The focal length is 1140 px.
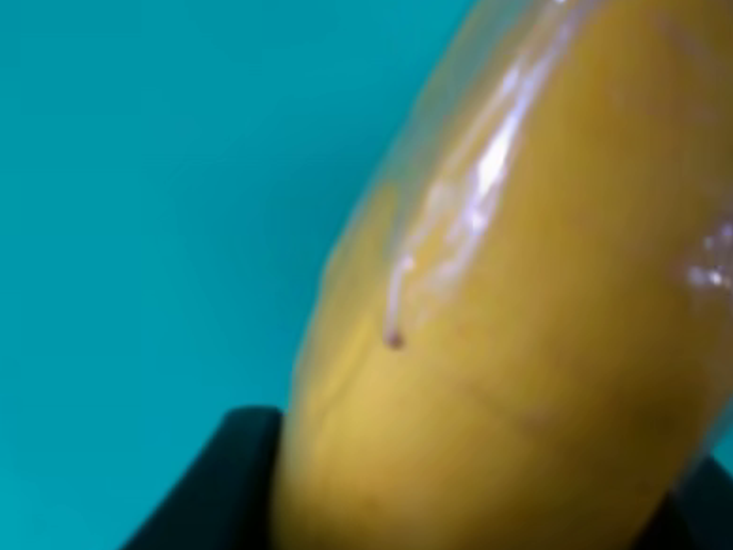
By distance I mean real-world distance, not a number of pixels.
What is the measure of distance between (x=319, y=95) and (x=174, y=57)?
0.116 feet

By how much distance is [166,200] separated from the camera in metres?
0.28

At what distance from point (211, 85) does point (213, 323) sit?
5.9 cm

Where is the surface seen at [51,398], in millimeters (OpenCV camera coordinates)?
(-76, 30, 283)

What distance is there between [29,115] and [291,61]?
2.44 inches

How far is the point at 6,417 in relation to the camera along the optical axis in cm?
28.3

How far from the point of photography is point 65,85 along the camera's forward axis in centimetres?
26.5

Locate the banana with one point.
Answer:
[609,243]

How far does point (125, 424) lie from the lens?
28.7 centimetres

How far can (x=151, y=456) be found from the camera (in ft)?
0.95

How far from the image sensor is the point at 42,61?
0.26m

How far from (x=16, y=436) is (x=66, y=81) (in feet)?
0.29

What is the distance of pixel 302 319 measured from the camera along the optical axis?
28.8 cm

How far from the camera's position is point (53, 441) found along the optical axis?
0.937 feet

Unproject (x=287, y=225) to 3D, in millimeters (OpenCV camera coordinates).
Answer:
(-19, -12, 281)
